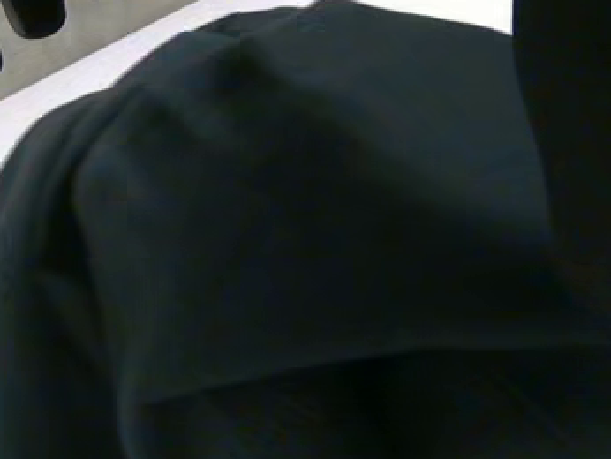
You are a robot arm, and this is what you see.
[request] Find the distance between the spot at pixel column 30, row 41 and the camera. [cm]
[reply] 73.6
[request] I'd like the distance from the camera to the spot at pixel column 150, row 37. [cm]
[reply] 76.7
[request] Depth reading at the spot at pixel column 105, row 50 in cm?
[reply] 77.4
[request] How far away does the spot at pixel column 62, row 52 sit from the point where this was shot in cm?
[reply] 75.9
